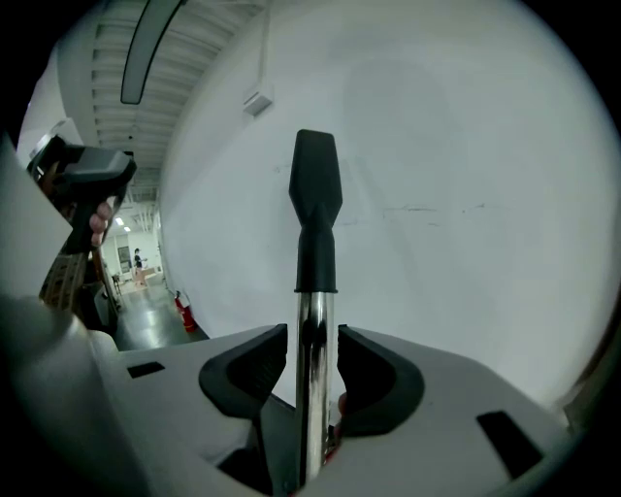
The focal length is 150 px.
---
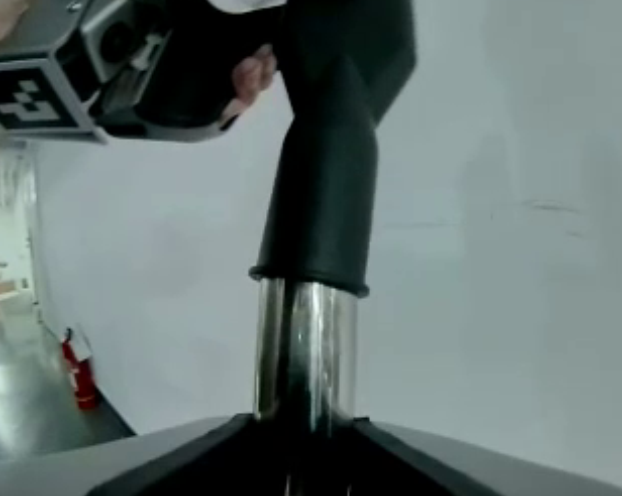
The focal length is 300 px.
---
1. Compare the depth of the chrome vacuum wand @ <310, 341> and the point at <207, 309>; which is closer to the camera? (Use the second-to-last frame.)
The chrome vacuum wand @ <310, 341>.
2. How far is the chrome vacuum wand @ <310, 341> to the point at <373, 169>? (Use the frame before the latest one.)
Around 10.5 in.
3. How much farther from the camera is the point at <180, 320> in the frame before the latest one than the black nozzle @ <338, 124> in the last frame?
37.8 in.
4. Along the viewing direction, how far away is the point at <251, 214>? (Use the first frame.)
Around 16.3 in.
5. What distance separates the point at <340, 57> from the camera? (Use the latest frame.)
Around 4.7 in.
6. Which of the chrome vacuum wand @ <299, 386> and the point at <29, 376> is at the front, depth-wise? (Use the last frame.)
The chrome vacuum wand @ <299, 386>.
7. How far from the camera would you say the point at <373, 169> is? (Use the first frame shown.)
Around 8.8 in.
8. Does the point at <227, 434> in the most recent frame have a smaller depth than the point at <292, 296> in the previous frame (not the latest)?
Yes.
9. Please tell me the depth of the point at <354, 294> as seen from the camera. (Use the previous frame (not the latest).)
Around 11.1 in.
